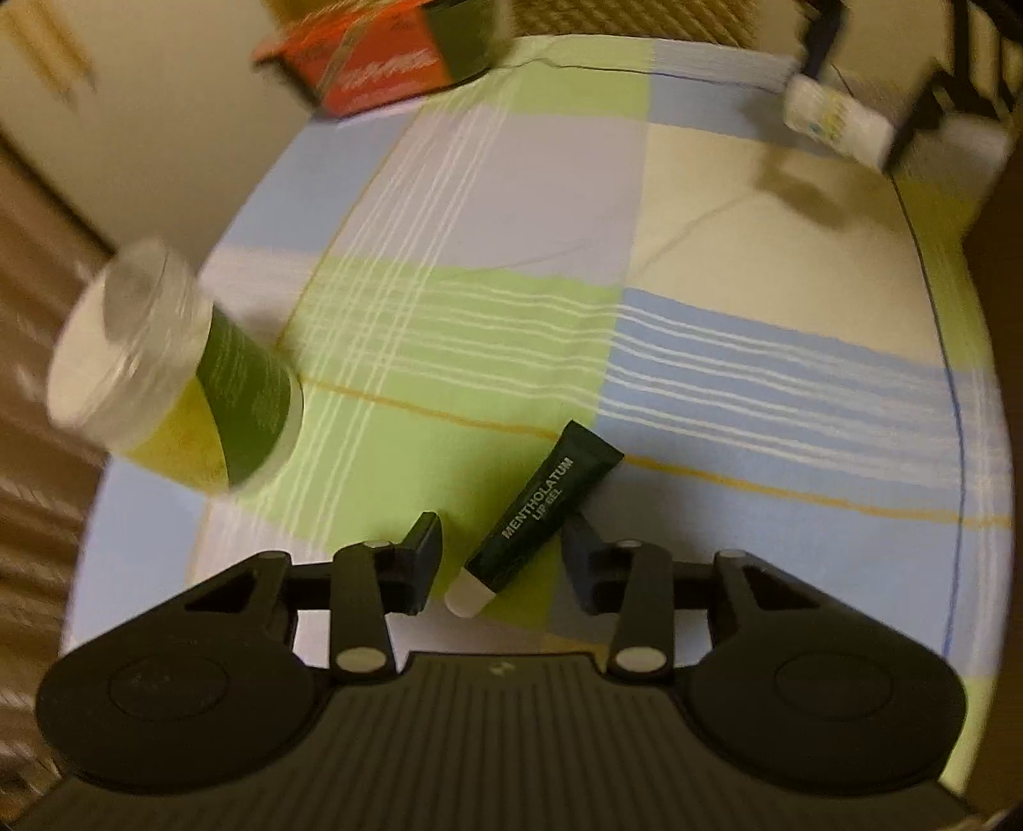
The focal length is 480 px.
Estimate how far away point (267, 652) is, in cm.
5.7
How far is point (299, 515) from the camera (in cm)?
18.7
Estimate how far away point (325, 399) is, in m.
0.209
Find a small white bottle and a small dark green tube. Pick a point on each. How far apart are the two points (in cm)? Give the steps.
Small white bottle: at (822, 114), depth ≈ 13.3 cm
Small dark green tube: at (580, 457), depth ≈ 16.3 cm
Offset across the image ≈ 17.0 cm
Depth offset = 16.3 - 13.3 = 3.0 cm
Total distance = sqrt(offset across the image^2 + depth offset^2) = sqrt(17.0^2 + 3.0^2) = 17.3 cm
